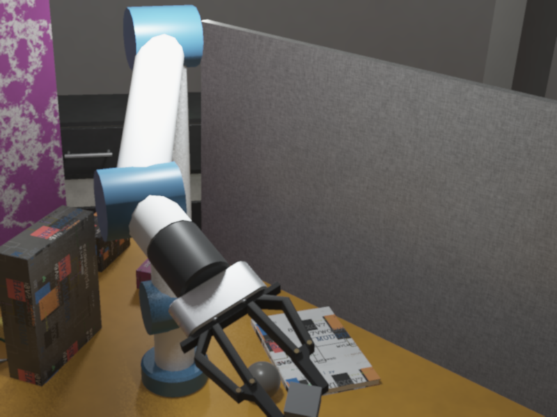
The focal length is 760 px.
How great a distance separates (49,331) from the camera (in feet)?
3.764

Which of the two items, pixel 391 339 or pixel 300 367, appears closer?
pixel 300 367

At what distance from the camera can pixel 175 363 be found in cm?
114.3

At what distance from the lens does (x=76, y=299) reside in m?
1.207

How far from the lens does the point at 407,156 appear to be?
1398mm

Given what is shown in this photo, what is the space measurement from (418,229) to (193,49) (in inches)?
25.21

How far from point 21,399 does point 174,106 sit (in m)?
0.530

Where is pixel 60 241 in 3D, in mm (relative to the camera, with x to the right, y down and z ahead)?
(-325, 49, 1131)

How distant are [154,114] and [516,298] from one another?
30.58 inches

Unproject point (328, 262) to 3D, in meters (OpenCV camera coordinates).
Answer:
(0.106, 0.114, 1.611)

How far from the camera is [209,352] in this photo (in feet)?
4.111

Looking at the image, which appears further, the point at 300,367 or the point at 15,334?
the point at 15,334

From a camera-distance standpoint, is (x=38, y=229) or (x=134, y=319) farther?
(x=134, y=319)

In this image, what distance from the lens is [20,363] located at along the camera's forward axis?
1.152 metres

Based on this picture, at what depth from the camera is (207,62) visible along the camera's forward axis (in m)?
1.665

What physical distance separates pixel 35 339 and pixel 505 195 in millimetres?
795

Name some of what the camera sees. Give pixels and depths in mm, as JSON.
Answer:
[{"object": "box", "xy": [49, 293], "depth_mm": 1130}, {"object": "book", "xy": [328, 354], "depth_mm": 1243}]

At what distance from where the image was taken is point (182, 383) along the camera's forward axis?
44.72 inches
